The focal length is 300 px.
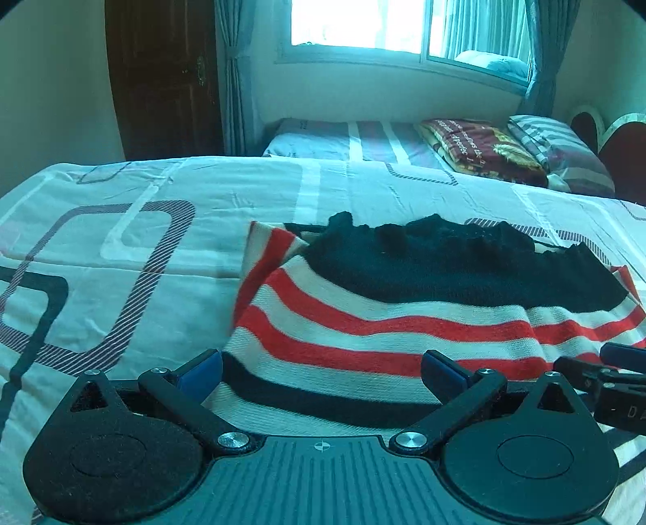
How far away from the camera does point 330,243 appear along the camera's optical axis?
0.816 ft

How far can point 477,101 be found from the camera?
1524 mm

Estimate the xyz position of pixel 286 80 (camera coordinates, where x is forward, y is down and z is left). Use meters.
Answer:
(1.527, -1.056, 0.212)

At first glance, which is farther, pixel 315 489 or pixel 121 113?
pixel 121 113

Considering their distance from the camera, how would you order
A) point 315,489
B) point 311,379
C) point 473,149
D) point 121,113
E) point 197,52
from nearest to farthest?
point 315,489
point 311,379
point 473,149
point 197,52
point 121,113

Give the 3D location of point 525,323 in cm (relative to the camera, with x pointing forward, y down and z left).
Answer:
(18.6, 4.3, -15.1)

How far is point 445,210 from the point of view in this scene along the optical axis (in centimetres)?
34.9

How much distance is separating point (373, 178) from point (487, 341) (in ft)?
0.91

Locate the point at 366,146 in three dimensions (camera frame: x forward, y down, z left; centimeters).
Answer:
(132.8, -54.1, -19.8)

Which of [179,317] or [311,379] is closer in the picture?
[311,379]

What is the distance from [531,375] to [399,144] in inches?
55.79

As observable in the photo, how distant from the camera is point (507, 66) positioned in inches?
61.33

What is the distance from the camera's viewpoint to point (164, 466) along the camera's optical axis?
0.148 feet

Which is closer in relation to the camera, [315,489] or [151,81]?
[315,489]

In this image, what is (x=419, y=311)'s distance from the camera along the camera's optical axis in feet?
0.68

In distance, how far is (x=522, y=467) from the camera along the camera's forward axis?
42 millimetres

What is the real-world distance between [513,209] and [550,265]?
0.14 m

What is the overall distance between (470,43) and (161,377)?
132.14 inches

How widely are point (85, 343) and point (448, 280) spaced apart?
1.027ft

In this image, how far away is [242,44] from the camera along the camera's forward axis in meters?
1.29

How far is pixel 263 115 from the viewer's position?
5.394 feet

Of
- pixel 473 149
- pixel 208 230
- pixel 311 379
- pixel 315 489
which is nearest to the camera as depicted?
pixel 315 489

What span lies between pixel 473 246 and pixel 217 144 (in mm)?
1849
